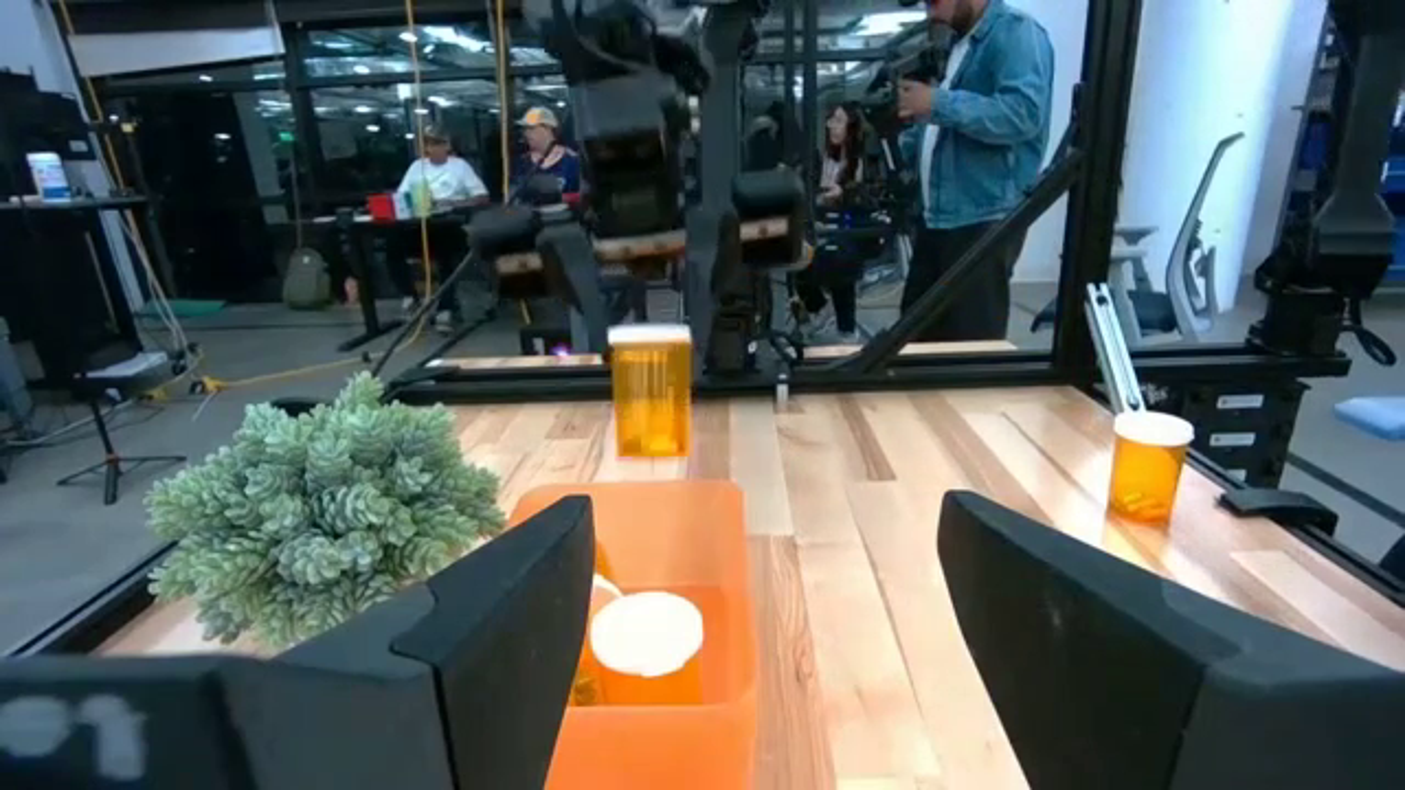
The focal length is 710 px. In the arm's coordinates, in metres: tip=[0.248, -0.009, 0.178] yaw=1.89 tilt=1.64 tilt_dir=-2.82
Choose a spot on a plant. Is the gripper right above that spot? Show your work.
Plant: at (330, 508)
Spot straight below the gripper: below the image
Offset right in the image ~ -0.178 m
Offset up in the image ~ 0.183 m
Image right, in the arm's axes = (cos(yaw), sin(yaw)) = (cos(1.89), sin(1.89)) = (-0.314, 0.949)
Image up, in the arm's axes = (-sin(yaw), cos(yaw)) = (-0.949, -0.314)
Move = offset right * image right + offset up * image up = -0.178 * (-0.314, 0.949) + 0.183 * (-0.949, -0.314) = (-0.118, -0.226) m
Goal = tip + move = (0.248, -0.009) + (-0.118, -0.226) = (0.130, -0.235) m
Length of the move = sqrt((-0.118)**2 + (-0.226)**2) = 0.255 m
Lined up (within 0.02 m)? 0.255 >= 0.02, so no
